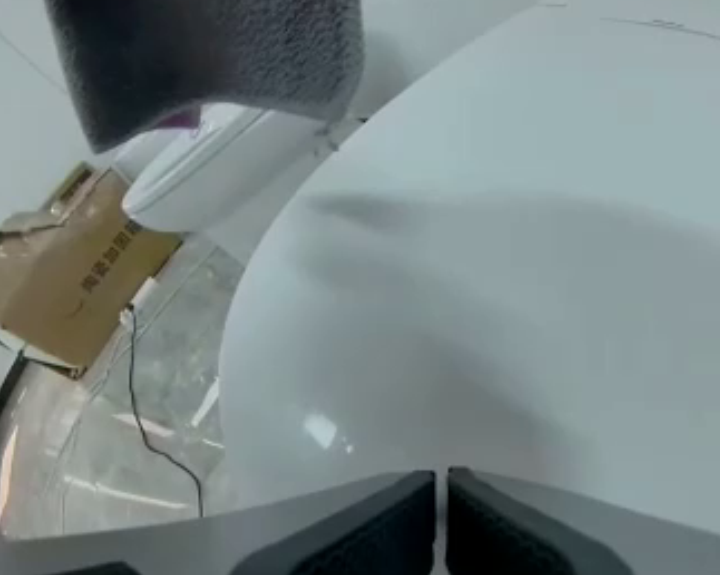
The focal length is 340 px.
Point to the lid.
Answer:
(620, 248)

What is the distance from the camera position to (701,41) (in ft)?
0.530

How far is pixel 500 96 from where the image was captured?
222 mm

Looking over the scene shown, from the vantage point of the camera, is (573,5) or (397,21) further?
(397,21)

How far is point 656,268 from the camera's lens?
105 millimetres

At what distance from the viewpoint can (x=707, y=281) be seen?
89 mm

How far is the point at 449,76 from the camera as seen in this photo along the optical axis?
0.910ft

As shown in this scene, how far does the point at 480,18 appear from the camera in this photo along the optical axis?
645 millimetres

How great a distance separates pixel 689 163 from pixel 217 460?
3.064 ft

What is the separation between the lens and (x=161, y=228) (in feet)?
2.682

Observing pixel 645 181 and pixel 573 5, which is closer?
pixel 645 181

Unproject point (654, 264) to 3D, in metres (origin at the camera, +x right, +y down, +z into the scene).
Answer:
(0.120, -0.012, 0.106)

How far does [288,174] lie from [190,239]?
78.6cm

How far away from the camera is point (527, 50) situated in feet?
0.831

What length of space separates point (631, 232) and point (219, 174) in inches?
33.64

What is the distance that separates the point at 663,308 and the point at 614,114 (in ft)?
0.463

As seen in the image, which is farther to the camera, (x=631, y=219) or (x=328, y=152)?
(x=328, y=152)

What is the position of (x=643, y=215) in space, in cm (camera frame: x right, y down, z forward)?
(12.8, -3.6, 11.9)
